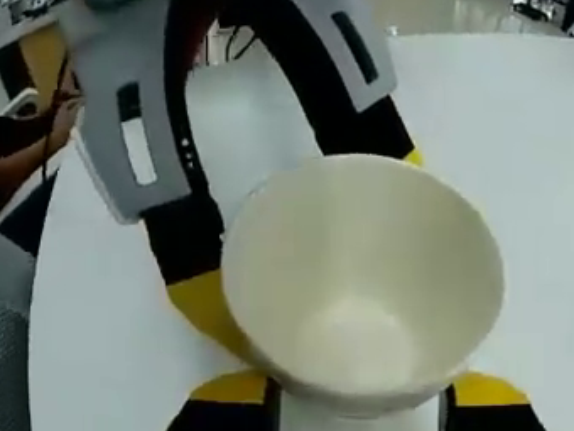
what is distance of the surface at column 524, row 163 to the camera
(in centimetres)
29.1 centimetres.
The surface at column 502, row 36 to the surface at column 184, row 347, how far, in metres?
0.713 metres.
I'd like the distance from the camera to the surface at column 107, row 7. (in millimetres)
73 millimetres.
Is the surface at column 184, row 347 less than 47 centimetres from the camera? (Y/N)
Y.
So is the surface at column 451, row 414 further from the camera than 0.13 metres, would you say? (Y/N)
N.
